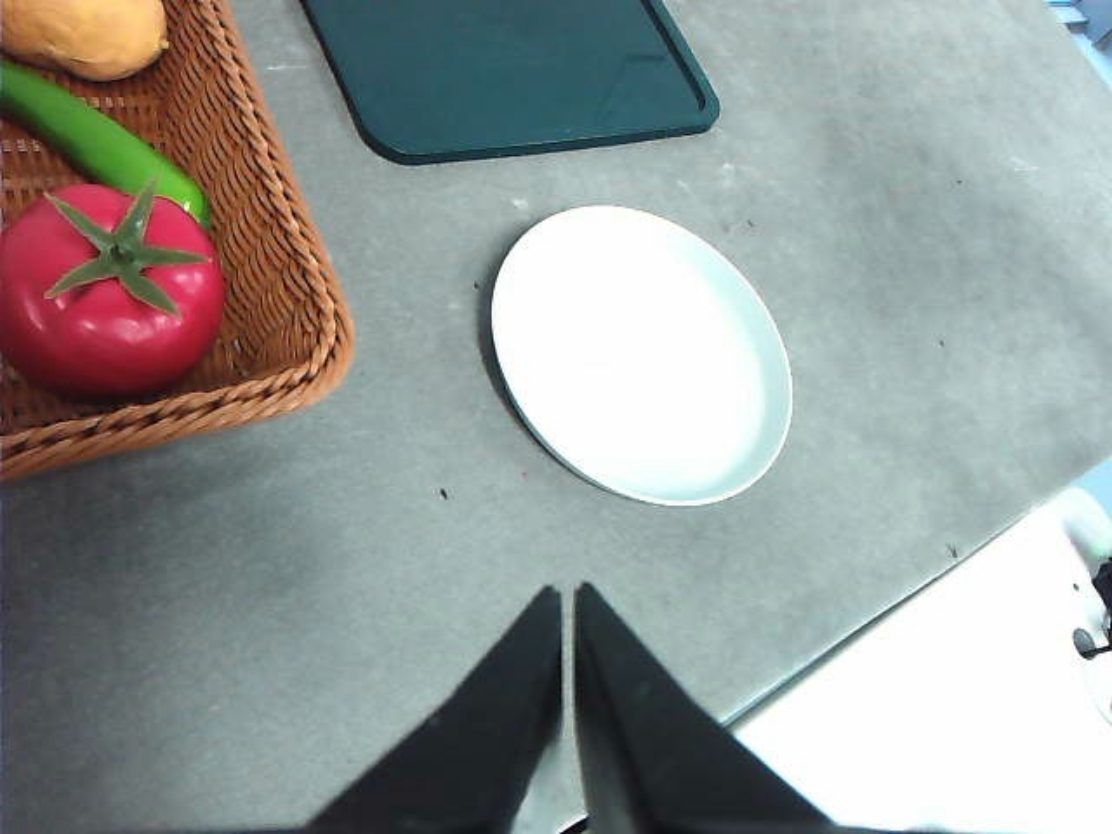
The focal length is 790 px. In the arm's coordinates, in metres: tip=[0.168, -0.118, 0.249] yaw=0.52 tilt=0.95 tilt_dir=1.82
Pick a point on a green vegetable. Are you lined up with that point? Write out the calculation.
Green vegetable: at (105, 143)
Going straight down, the gripper lands at: (365, 780)
Gap right in the picture ≈ -0.147 m
Gap up in the picture ≈ 0.232 m
Picture right, in the arm's axes = (cos(yaw), sin(yaw)) = (cos(0.52), sin(0.52)) = (0.868, 0.497)
Picture up, in the arm's axes = (-sin(yaw), cos(yaw)) = (-0.497, 0.868)
Move = gap right * picture right + gap up * picture up = -0.147 * (0.868, 0.497) + 0.232 * (-0.497, 0.868) = (-0.243, 0.128) m
Target = tip + move = (0.168, -0.118) + (-0.243, 0.128) = (-0.075, 0.010) m
Distance to move = sqrt((-0.243)^2 + 0.128^2) = 0.275 m
Lined up (within 0.02 m)? 0.275 >= 0.02, so no
